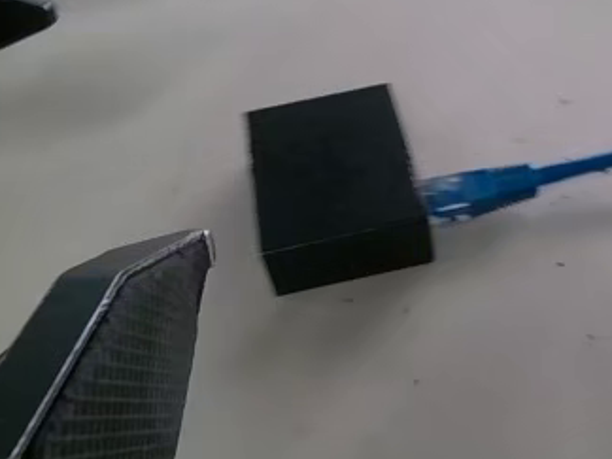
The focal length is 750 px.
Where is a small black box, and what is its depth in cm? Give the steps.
Location: (340, 210)
Endpoints: (255, 205), (410, 171)
Apparent span = √((410 − 255)² + (205 − 171)²) = 159 px
Real span ≈ 4.1 cm
Distance from the camera = focal length × real span ÷ apparent span = 750 × 4.1 ÷ 159 = 19.3 cm
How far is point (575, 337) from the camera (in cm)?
17.5
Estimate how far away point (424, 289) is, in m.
0.194
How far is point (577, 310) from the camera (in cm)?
18.1
